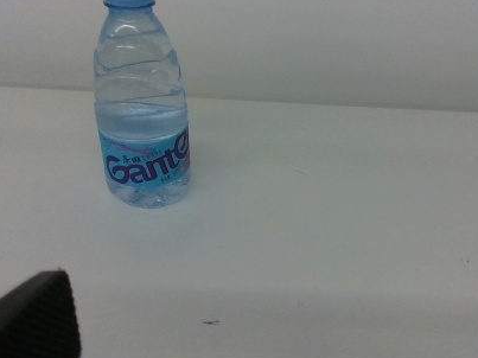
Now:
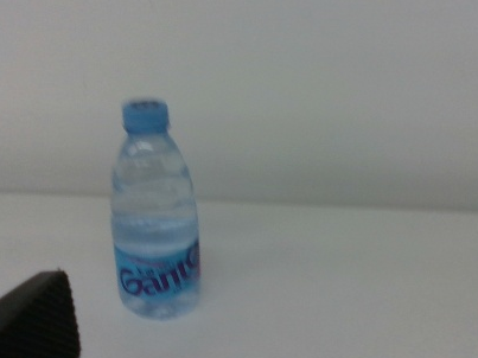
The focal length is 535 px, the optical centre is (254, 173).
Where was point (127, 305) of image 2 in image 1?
[115, 193]
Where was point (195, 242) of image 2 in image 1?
[183, 131]
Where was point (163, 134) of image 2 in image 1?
[147, 11]
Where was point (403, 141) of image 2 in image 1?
[405, 34]
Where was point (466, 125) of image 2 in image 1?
[472, 17]
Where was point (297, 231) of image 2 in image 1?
[290, 127]
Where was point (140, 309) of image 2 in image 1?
[128, 198]
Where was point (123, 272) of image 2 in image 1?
[110, 159]
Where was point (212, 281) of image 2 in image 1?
[203, 173]
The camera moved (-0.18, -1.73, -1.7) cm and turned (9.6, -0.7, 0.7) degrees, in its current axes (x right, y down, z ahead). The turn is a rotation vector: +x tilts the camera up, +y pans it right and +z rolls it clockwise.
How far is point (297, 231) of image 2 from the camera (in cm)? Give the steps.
Same point in image 1: (290, 127)
Lens distortion: small
Without the rotation = (290, 127) rotated by (-9.6, 0.7, -0.7) degrees = (297, 216)
Shift in y = 216 - 231 = -15 px
Pixels from centre = 216 - 173 = 43 px
Depth = (focal length * move down - pixels from centre * move ahead) / shift = (535 * (-1.73) - 43 * (-1.7)) / (-15) = (-925.55 - (-73.1)) / (-15) = -852.45 / (-15) = 56.8 cm
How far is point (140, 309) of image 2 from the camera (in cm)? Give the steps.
Same point in image 1: (128, 198)
Lens distortion: small
Without the rotation = (128, 198) rotated by (-9.6, 0.7, -0.7) degrees = (133, 291)
Shift in y = 291 - 309 = -18 px
Pixels from centre = 291 - 173 = 118 px
Depth = (focal length * move down - pixels from centre * move ahead) / shift = (535 * (-1.73) - 118 * (-1.7)) / (-18) = (-925.55 - (-200.6)) / (-18) = -724.95 / (-18) = 40.3 cm
